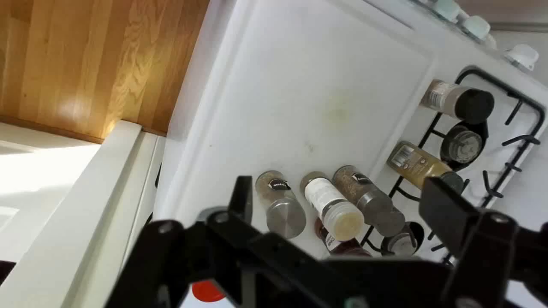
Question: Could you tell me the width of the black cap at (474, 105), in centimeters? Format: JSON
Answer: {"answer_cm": 4.7}

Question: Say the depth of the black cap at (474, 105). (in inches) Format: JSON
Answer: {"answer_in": 16.0}

